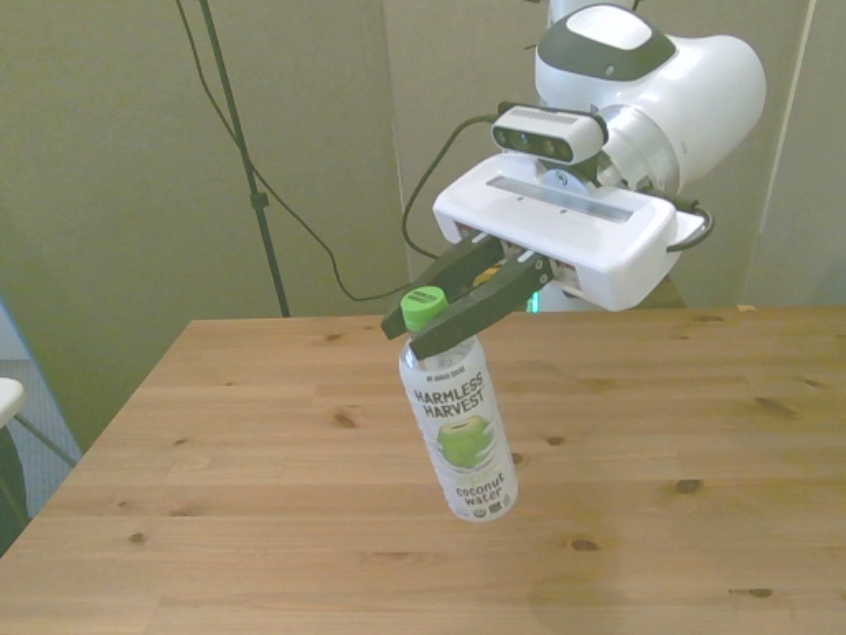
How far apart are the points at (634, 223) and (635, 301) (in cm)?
4.9
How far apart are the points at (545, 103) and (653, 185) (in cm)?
13.5
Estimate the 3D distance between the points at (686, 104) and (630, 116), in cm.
4.3
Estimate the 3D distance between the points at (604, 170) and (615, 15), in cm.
14.6
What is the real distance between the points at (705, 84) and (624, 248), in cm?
16.8
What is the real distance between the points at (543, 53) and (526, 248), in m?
0.181
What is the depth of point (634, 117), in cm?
44.2
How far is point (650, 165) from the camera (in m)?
0.436
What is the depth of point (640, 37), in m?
0.471
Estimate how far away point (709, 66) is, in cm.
46.3
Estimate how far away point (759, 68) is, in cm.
47.9
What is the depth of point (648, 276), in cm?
38.5
